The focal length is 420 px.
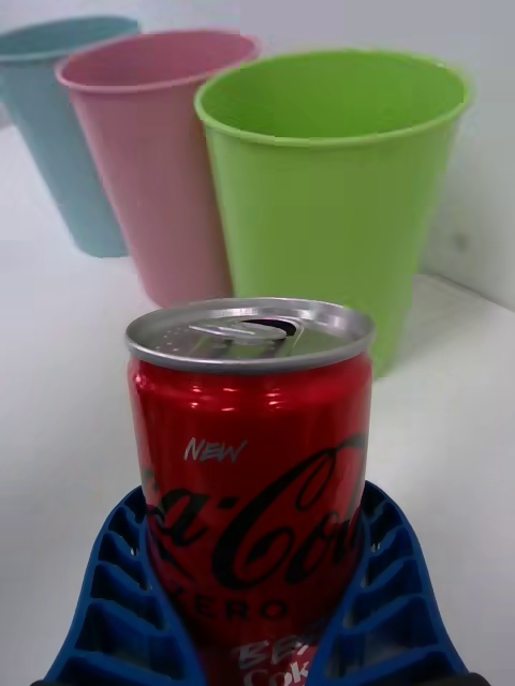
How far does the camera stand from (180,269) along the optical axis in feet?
1.340

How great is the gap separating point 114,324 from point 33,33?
1.118 feet

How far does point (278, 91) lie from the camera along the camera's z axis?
312 mm

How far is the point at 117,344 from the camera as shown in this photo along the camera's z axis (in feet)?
1.416

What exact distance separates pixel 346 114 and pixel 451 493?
29.7 centimetres

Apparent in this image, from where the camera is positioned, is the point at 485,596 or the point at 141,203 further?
the point at 141,203

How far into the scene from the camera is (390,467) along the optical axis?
0.320 metres

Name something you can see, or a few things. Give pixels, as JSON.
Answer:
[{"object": "can", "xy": [253, 473]}]

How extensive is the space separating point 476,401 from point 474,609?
0.527 ft

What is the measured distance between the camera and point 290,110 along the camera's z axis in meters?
0.323

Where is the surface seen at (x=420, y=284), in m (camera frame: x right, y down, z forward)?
(0.182, -0.067, 0.458)

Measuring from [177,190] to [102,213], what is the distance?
0.181 m

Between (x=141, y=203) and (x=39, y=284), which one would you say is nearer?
(x=141, y=203)

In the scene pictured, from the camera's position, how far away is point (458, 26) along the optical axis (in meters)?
0.327

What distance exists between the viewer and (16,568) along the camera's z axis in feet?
0.957

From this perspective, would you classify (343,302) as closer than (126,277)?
Yes

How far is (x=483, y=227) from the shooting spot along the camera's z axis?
39.9 cm

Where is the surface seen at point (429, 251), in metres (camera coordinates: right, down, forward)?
(0.191, -0.103, 0.455)
